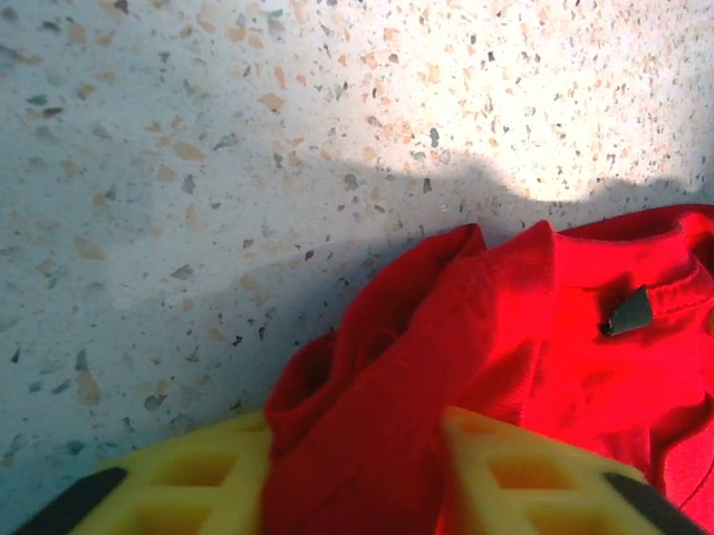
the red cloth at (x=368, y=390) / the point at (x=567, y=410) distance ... 89 mm.
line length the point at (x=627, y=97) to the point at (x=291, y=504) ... 170 mm.
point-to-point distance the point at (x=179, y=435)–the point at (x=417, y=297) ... 56 mm.
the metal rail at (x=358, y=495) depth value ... No metal rail in this image.
